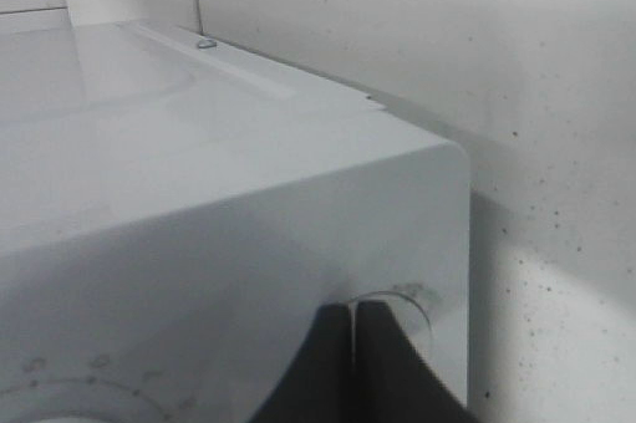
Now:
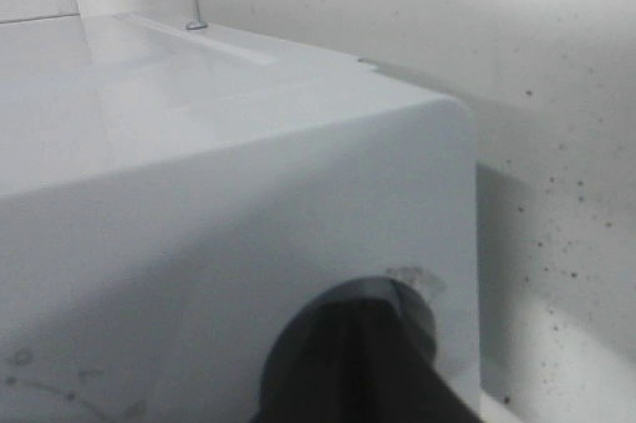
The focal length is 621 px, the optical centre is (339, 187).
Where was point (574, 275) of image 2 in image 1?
[549, 289]
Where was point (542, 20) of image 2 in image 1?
[528, 75]
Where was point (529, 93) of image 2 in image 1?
[515, 134]
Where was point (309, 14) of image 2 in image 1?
[313, 40]
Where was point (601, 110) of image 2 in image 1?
[576, 155]
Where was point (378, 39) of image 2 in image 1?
[381, 71]
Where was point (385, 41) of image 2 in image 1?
[386, 74]
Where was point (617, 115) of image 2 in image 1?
[589, 160]
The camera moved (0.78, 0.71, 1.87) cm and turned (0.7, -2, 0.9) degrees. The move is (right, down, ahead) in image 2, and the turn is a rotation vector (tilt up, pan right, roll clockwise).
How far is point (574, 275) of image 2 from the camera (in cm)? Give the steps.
Same point in image 1: (549, 289)
Lens distortion: small
Corrected for the turn = (549, 289) rotated by (-0.7, 2, -0.9) degrees = (576, 295)
Parallax in y = 295 - 275 = 20 px
Pixels from centre = 295 - 187 = 108 px
Depth = (focal length * move down - pixels from centre * move ahead) / parallax = (621 * 0.71 - 108 * 1.87) / 20 = (440.91 - 201.96) / 20 = 238.95 / 20 = 11.9 cm
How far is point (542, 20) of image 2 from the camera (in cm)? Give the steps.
Same point in image 1: (528, 75)
Lens distortion: small
Corrected for the turn = (528, 75) rotated by (-0.7, 2, -0.9) degrees = (550, 78)
Parallax in y = 78 - 20 = 58 px
Pixels from centre = 78 - 187 = -109 px
Depth = (focal length * move down - pixels from centre * move ahead) / parallax = (621 * 0.71 - (-109) * 1.87) / 58 = (440.91 - (-203.83)) / 58 = 644.74 / 58 = 11.1 cm
